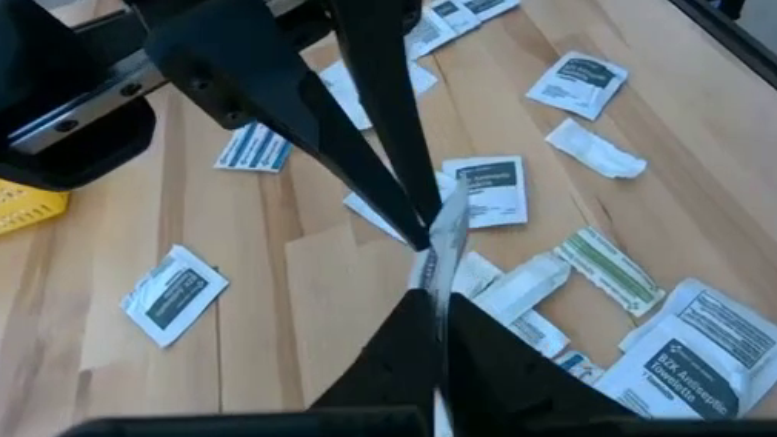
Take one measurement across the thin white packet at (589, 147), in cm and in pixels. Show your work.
Physical span ≈ 5.7 cm
Edges: (556, 129), (637, 175)
Apparent span = √((637 − 556)² + (175 − 129)²) = 93 px
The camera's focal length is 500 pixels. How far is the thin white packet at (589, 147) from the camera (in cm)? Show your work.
Distance from the camera = focal length × physical span / apparent span = 500 × 5.7 / 93 = 30.6 cm
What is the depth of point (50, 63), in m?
0.117
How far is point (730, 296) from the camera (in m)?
0.234
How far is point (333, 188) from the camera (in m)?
0.327
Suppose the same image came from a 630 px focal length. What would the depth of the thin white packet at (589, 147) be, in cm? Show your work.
Distance from the camera = focal length × physical span / apparent span = 630 × 5.7 / 93 = 38.6 cm
